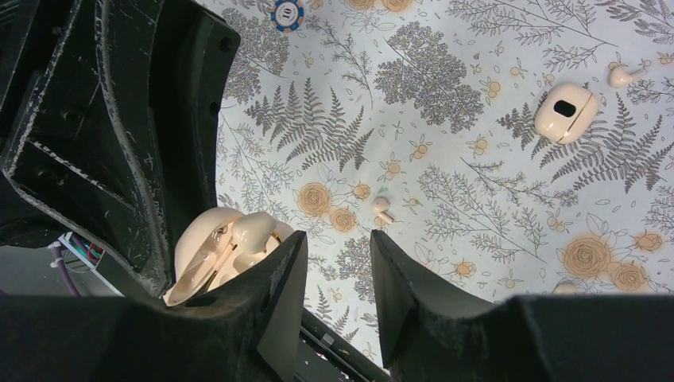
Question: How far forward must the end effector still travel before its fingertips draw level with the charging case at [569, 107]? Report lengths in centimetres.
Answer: 18.6

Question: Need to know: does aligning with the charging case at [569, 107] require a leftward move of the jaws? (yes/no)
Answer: no

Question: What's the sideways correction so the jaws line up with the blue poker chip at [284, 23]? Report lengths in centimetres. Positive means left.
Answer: 6.5

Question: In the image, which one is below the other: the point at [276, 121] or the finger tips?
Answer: the finger tips

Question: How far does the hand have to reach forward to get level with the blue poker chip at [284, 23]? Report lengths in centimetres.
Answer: 32.8

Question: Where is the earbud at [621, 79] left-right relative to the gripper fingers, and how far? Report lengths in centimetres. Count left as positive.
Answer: -26.6

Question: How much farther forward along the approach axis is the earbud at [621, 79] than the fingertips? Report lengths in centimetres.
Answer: 20.8

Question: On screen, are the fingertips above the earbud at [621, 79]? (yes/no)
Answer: no

